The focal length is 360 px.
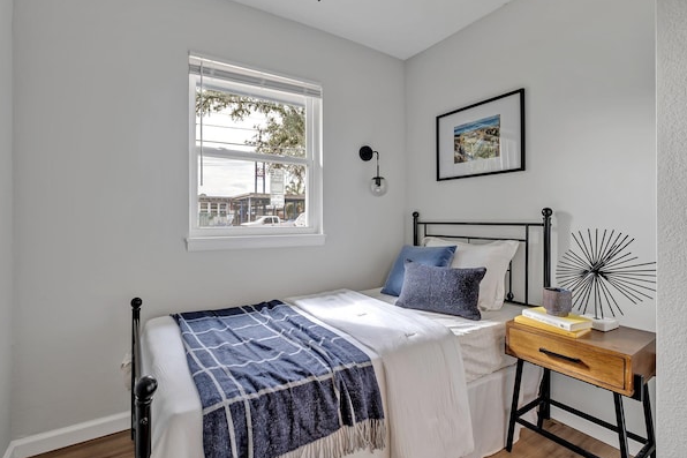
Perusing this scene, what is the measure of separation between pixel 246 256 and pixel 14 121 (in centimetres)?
140

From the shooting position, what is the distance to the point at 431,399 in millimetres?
1569

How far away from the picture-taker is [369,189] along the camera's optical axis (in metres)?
3.05

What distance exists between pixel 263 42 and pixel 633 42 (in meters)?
2.15

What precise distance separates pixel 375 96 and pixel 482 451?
2.61 meters

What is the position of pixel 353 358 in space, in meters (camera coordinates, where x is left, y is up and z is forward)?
(-0.04, -0.53, 1.48)

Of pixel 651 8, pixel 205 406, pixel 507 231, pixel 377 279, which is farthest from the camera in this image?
pixel 377 279

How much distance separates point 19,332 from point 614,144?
326cm

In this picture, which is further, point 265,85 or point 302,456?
point 265,85

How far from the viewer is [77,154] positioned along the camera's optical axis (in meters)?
1.93

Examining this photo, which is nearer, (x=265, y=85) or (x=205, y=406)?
(x=205, y=406)

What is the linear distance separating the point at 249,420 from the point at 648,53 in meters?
2.43

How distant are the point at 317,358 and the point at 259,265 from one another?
1.18 meters

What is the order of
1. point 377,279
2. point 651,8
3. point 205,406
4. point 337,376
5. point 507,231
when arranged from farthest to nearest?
point 377,279 > point 507,231 > point 651,8 > point 337,376 > point 205,406

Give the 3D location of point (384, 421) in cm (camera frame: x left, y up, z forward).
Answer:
(-16, -76, 144)

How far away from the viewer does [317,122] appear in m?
2.80

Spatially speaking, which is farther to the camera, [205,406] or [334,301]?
[334,301]

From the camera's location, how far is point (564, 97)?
2.17 meters

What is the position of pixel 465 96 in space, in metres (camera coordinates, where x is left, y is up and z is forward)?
(-0.91, 0.99, 2.74)

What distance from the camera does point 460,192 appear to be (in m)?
2.79

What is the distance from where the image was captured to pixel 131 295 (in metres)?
2.08

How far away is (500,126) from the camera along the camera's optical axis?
2.50 metres

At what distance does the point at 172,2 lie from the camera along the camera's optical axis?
2.19 metres
